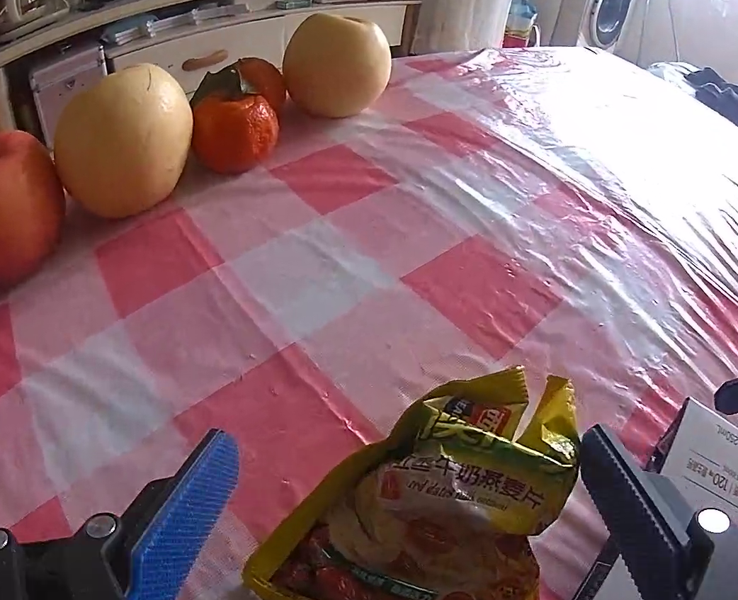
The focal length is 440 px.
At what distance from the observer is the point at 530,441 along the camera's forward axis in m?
0.10

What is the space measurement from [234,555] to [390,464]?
5.8cm

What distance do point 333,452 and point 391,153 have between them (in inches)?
7.74

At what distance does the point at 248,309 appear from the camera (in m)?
0.17

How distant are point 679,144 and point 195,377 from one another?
0.50m

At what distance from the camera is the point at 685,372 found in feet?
0.54

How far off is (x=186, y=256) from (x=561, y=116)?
0.34 metres

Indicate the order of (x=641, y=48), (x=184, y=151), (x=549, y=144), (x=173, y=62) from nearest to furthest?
(x=184, y=151), (x=549, y=144), (x=173, y=62), (x=641, y=48)

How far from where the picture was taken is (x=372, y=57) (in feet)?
0.88

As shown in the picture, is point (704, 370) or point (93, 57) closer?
point (704, 370)

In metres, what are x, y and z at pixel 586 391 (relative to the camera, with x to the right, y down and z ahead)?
(0.087, 0.037, 0.158)

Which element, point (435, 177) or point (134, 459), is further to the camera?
point (435, 177)

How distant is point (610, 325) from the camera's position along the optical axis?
0.602ft

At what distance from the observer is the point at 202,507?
87mm

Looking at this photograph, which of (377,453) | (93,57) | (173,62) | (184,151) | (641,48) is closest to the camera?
(377,453)

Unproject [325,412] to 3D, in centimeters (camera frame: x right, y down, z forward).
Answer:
(-1.5, 3.9, 14.7)

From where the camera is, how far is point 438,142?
0.29m

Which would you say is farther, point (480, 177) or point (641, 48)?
point (641, 48)

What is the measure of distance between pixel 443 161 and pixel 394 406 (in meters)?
0.18

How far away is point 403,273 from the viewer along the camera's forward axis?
0.641 ft

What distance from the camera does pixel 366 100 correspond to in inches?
11.49

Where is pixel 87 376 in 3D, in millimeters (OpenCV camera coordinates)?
(-113, 29, 146)

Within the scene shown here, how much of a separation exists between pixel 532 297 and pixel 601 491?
4.64 inches
